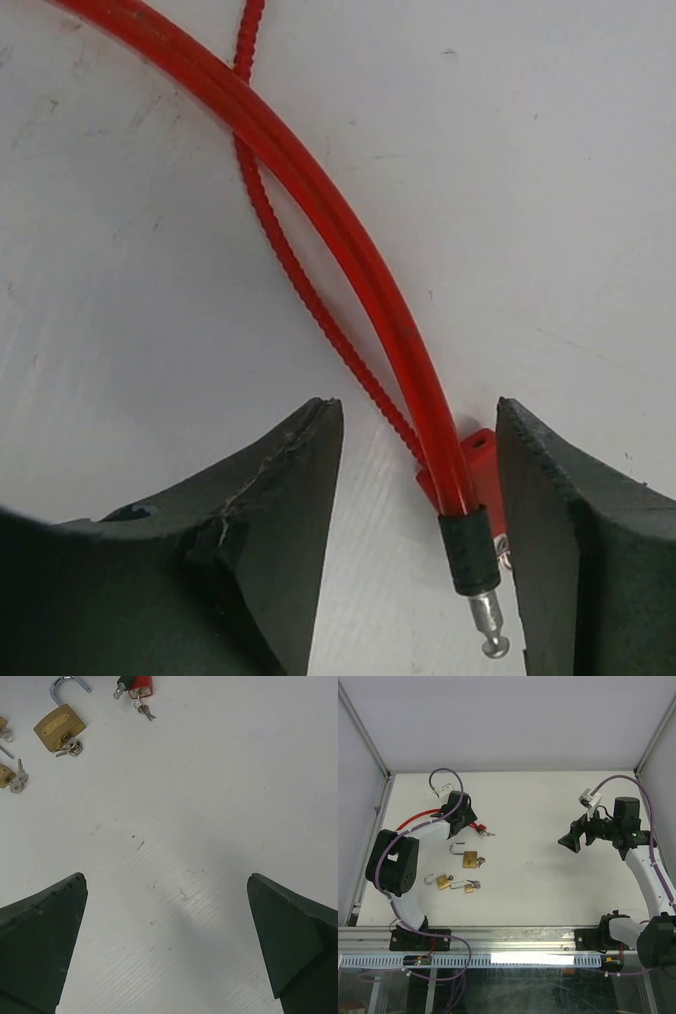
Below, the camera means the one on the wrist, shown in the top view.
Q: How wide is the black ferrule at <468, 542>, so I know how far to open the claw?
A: The width of the black ferrule at <468, 542> is 1.5 cm.
